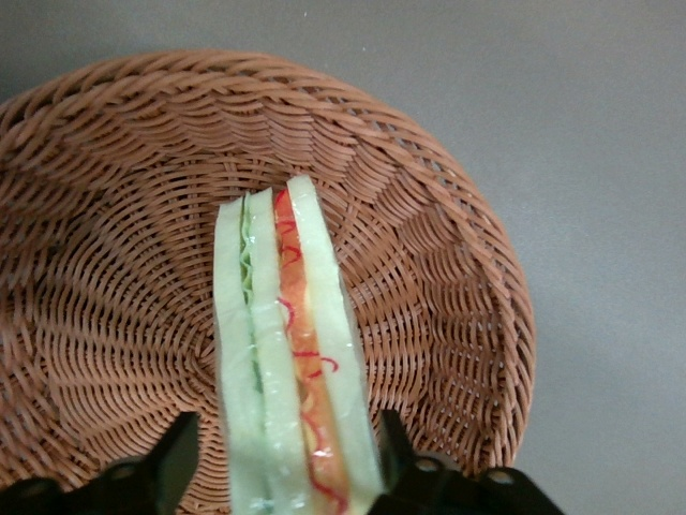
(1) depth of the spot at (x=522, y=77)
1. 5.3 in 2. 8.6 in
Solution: 2
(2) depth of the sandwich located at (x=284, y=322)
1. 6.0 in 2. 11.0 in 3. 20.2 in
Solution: 1
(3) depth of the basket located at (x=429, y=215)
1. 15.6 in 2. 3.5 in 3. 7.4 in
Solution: 3
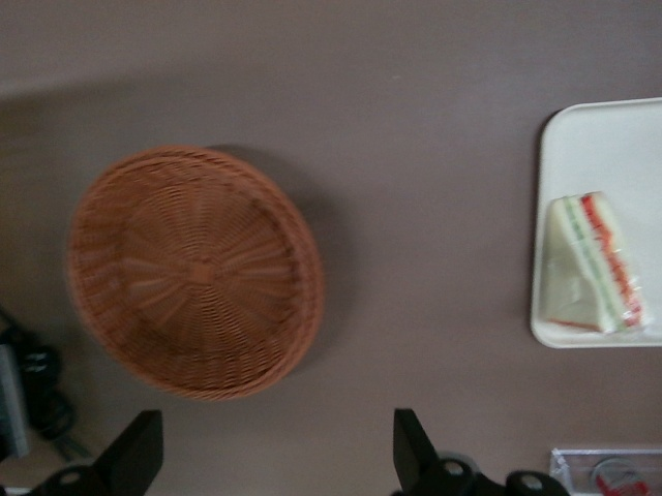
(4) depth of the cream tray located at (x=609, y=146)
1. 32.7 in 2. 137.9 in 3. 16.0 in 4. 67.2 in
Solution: 3
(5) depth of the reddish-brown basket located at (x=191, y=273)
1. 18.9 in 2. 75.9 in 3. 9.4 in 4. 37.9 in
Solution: 1
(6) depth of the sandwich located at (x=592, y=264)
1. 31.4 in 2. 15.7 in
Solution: 2
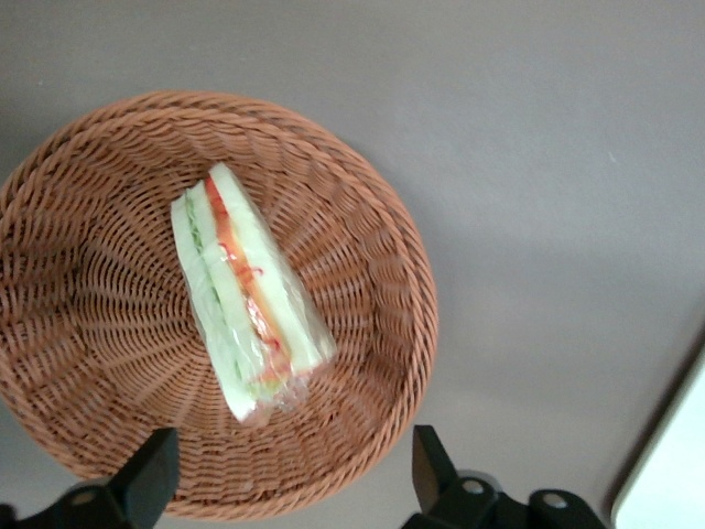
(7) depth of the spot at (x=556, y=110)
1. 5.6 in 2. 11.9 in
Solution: 2
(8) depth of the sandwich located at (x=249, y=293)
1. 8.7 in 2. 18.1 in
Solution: 1
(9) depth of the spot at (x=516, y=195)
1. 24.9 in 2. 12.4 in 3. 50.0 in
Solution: 2
